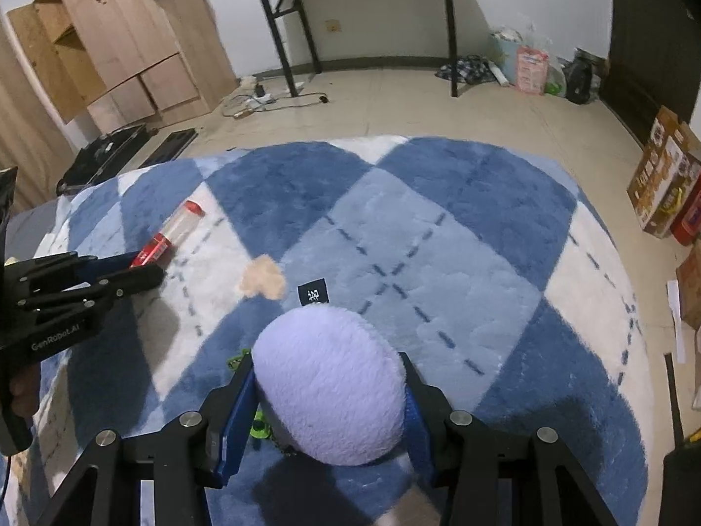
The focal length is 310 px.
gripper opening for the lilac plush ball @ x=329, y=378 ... 1.9 inches
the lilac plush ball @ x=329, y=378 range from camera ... 3.7 inches
